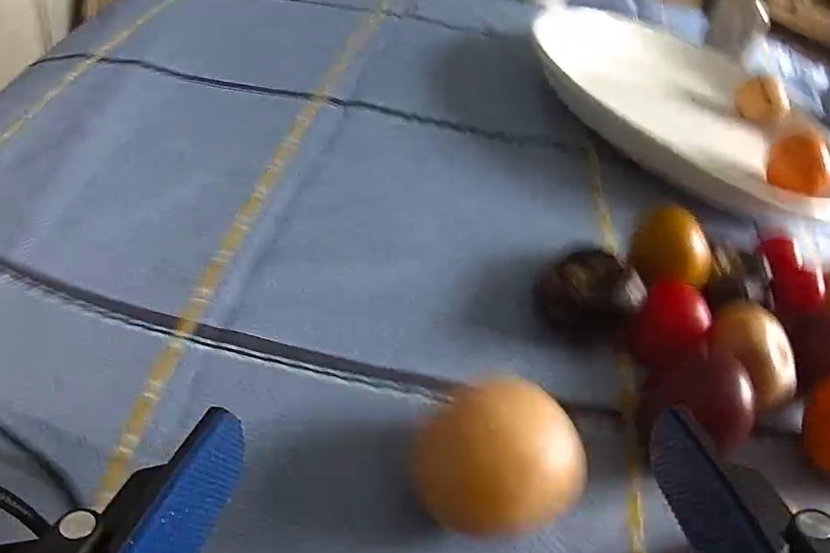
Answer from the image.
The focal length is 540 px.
How about the blurred tan-orange fruit at pixel 498,454, does it exceed 2.5 centimetres across?
(A) Yes
(B) No
Answer:
A
